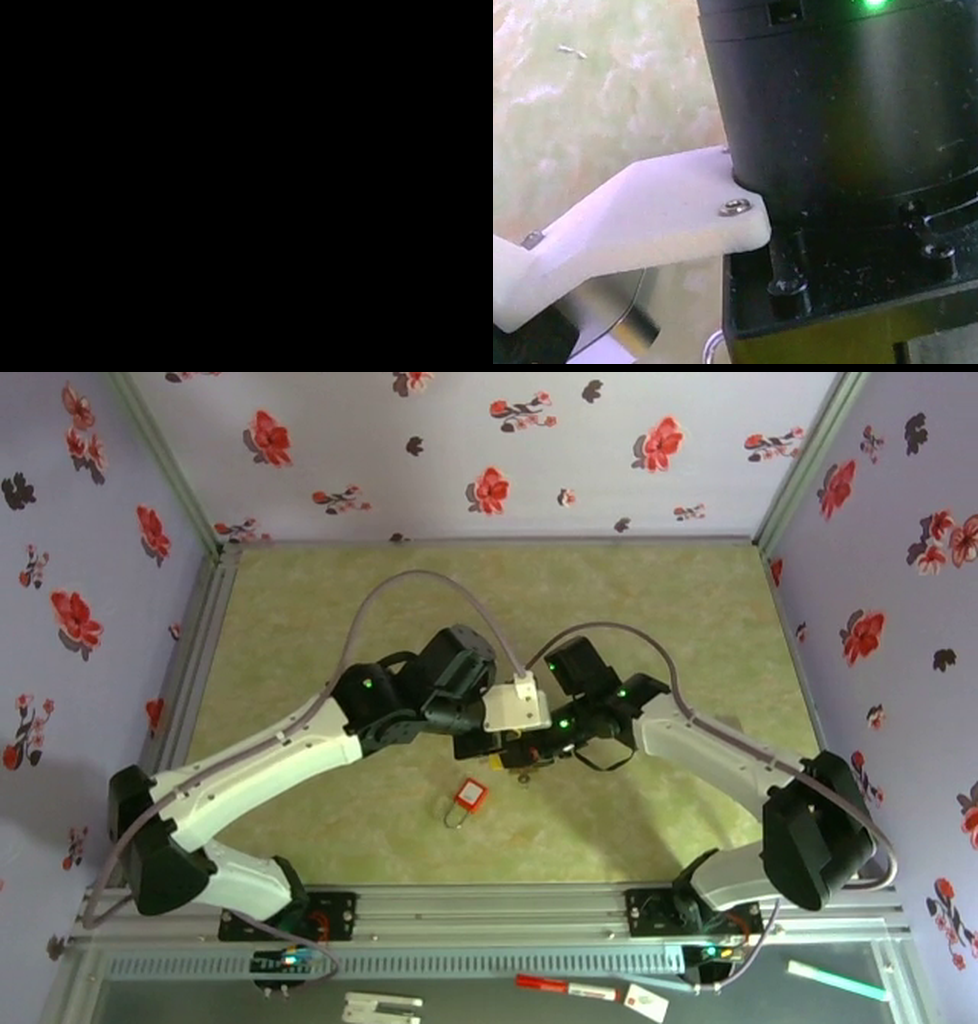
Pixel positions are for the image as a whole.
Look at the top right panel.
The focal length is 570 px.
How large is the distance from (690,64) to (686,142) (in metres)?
0.055

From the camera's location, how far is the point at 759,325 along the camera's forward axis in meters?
0.077

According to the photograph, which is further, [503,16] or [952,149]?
[503,16]

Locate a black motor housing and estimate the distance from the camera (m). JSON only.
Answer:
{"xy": [852, 71], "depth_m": 0.084}

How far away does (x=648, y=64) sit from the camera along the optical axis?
1.291 ft

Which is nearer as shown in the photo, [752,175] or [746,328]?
[746,328]

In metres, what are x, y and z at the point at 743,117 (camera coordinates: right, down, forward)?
(0.002, -0.011, 0.097)

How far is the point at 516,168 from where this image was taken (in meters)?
0.406

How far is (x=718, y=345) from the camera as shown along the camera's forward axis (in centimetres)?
32.4

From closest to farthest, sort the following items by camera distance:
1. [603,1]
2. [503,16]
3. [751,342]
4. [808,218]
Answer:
1. [751,342]
2. [808,218]
3. [603,1]
4. [503,16]

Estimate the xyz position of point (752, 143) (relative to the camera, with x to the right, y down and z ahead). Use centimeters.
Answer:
(0.3, -0.7, 9.8)

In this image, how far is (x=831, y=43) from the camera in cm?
8.3

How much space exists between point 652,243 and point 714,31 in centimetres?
3.8

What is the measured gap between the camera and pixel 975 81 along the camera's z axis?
0.283 feet

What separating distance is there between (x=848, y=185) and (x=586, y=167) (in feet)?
1.051

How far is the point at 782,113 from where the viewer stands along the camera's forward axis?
90 mm

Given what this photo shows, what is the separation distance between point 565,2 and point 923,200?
40.3cm

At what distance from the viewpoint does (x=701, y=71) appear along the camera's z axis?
37.8 centimetres
